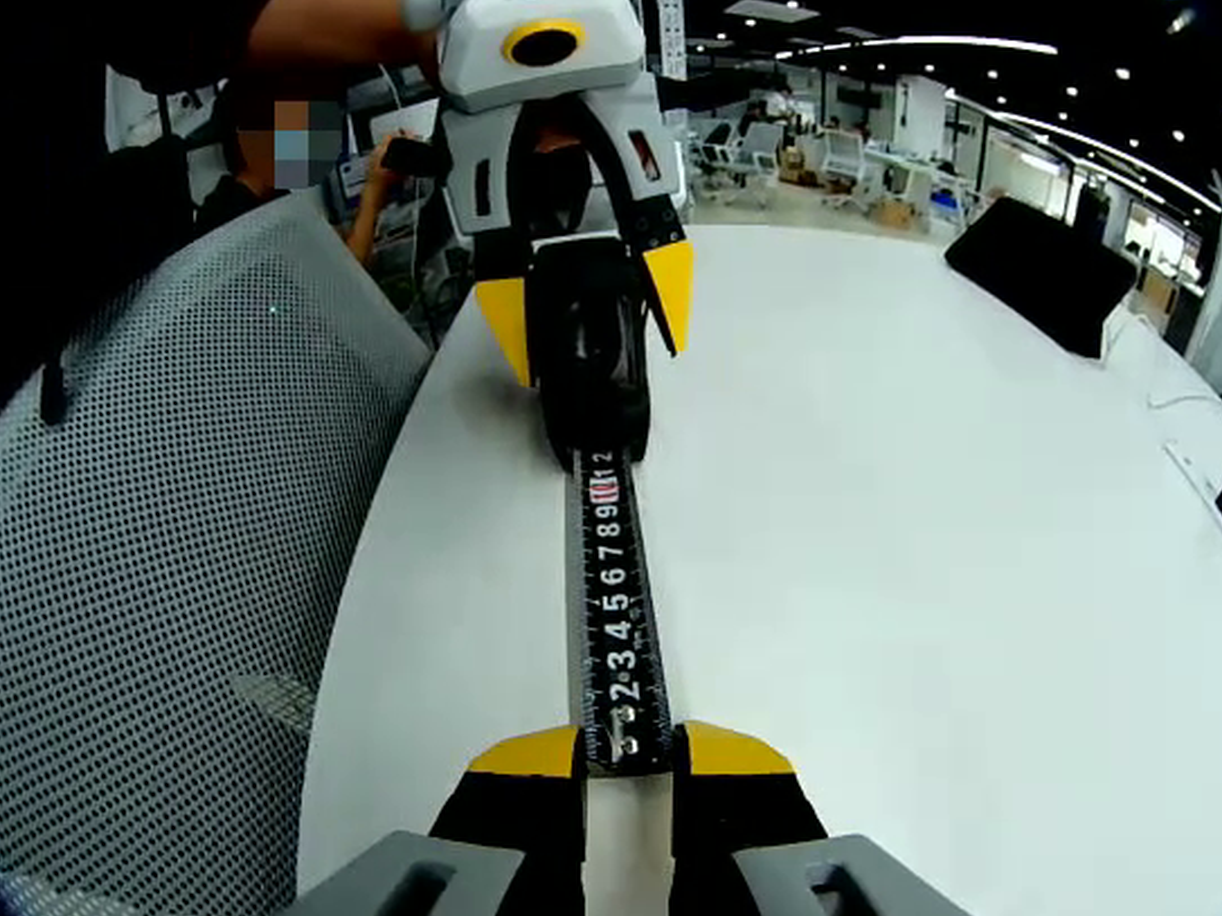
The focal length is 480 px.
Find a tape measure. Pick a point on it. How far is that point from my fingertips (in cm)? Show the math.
Where the fingertips would meet: at (643, 707), depth ≈ 12.5 cm
Tape measure: at (622, 674), depth ≈ 13.0 cm
Ahead = object depth - fingertip depth = 13.0 - 12.5 = 0.5 cm
Right of the fingertips ≈ -0.6 cm
Down from the fingertips ≈ -0.9 cm
Straight-line distance = √(ahead² + right² + down²) = √(0.5² + (-0.6)² + (-0.9)²) = 1.2 cm
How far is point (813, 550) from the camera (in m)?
0.17
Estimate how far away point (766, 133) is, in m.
2.83
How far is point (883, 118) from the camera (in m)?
3.39
